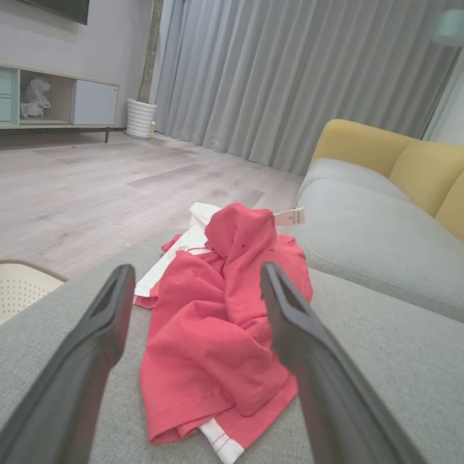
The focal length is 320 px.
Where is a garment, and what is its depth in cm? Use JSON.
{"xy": [214, 322], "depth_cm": 25.4}
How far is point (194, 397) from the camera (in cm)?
23.3
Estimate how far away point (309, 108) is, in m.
3.447
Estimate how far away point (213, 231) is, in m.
0.322
